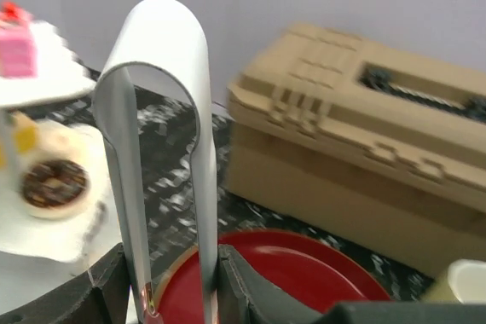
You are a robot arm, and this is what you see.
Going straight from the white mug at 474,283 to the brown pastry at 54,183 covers forty-three centimetres.
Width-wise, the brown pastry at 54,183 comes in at six centimetres.
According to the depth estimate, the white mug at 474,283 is thirty-seven centimetres from the camera.
